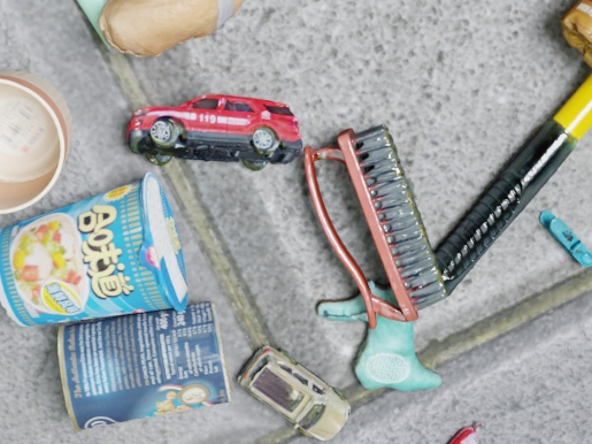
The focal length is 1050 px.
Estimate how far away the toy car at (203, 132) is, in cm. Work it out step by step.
Opposite edges: (127, 126), (301, 135)
Real span across the view ≈ 12.1 cm
Span in the image = √((301 − 127)² + (135 − 126)²) = 174 px
Depth = focal length × real span / span in the image = 1050 × 12.1 / 174 = 73.0 cm
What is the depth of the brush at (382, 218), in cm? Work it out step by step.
Opposite edges: (339, 133), (412, 322)
Real span across the view ≈ 14.5 cm
Span in the image = √((412 − 339)² + (322 − 133)²) = 203 px
Depth = focal length × real span / span in the image = 1050 × 14.5 / 203 = 75.0 cm
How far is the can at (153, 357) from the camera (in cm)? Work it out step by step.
Opposite edges: (61, 380), (222, 351)
Real span across the view ≈ 11.5 cm
Span in the image = √((222 − 61)² + (380 − 351)²) = 164 px
Depth = focal length × real span / span in the image = 1050 × 11.5 / 164 = 73.6 cm
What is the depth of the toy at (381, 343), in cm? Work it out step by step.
Opposite edges: (369, 282), (433, 388)
Real span across the view ≈ 9.4 cm
Span in the image = √((433 − 369)² + (388 − 282)²) = 124 px
Depth = focal length × real span / span in the image = 1050 × 9.4 / 124 = 79.6 cm
